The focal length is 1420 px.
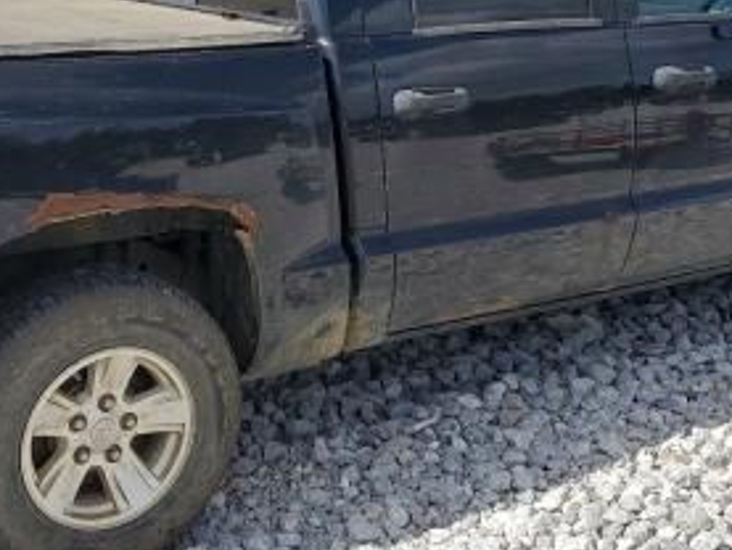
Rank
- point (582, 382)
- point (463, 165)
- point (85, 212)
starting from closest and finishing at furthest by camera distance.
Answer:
point (85, 212)
point (463, 165)
point (582, 382)

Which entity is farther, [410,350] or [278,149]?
[410,350]

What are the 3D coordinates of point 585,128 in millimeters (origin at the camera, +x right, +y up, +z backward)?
(676, 454, -4415)

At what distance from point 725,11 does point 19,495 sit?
113 inches

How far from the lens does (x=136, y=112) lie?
346 centimetres

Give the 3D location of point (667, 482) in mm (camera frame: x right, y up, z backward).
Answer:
(907, -626, -4342)

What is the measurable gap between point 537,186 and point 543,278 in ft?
1.03

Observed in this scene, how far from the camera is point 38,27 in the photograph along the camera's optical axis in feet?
12.5

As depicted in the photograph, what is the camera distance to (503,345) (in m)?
5.34

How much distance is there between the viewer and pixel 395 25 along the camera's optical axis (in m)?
3.99

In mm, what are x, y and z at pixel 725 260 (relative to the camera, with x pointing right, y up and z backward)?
(1251, 52, -5021)

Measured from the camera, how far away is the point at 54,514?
3593mm

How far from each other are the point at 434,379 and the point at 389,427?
430mm

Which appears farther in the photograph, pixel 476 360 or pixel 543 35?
pixel 476 360

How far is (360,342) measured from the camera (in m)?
4.12

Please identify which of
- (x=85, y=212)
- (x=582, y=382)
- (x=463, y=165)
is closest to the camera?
(x=85, y=212)

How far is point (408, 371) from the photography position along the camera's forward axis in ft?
16.7

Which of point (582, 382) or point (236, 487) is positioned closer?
point (236, 487)

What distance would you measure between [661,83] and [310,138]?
1377 mm

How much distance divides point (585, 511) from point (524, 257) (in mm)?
782

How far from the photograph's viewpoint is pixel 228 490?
4.24m

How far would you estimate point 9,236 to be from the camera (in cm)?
330

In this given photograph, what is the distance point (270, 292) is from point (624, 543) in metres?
1.21
